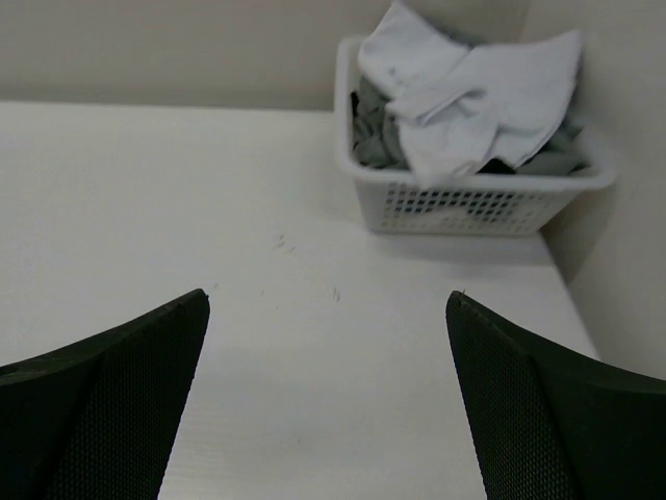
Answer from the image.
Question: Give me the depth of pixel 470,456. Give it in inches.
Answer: About 11.7 inches.

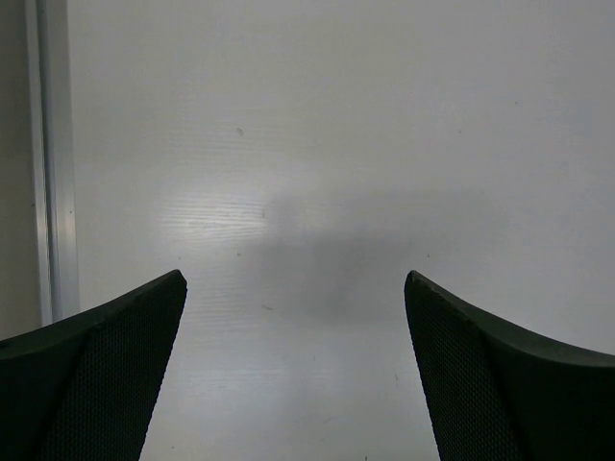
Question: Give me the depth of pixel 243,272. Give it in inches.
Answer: About 14.1 inches.

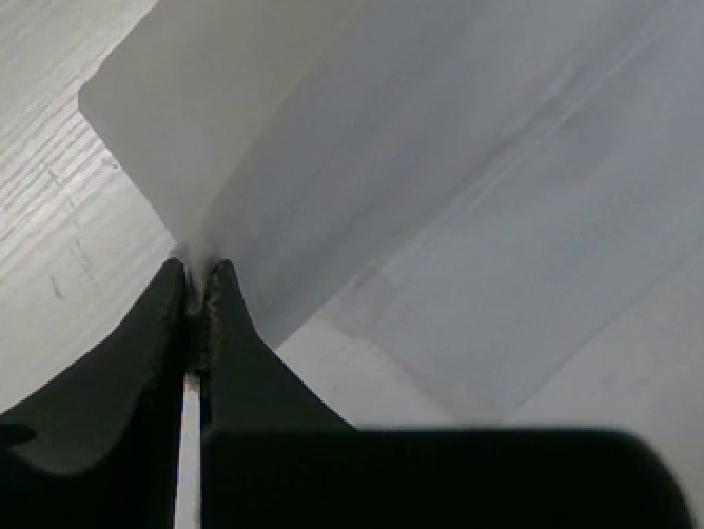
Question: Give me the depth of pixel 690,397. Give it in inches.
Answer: About 12.7 inches.

